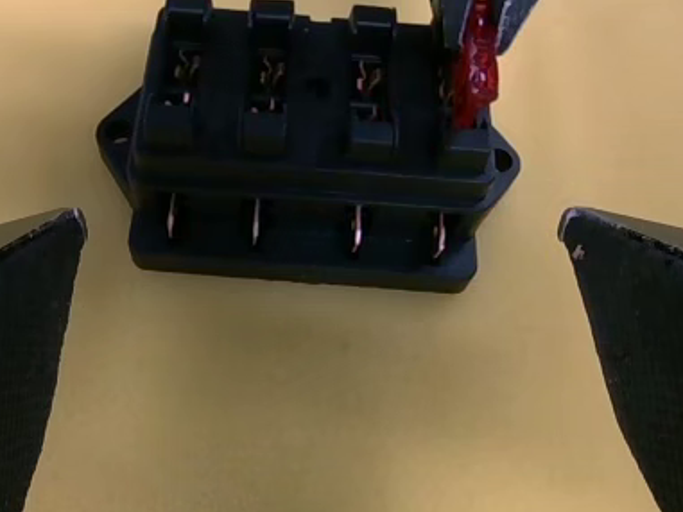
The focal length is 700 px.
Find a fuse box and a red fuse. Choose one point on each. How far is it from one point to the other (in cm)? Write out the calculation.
Fuse box: pixel (303, 145), depth ≈ 12.8 cm
Red fuse: pixel (474, 83), depth ≈ 11.9 cm
Offset across the image ≈ 3.0 cm
Depth offset = 12.8 − 11.9 = 0.9 cm
Straight-line distance = √(offset across the image² + depth offset²) = √(3.0² + 0.9²) = 3.1 cm
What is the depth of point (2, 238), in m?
0.08
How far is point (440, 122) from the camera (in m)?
0.13
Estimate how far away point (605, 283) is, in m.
0.09
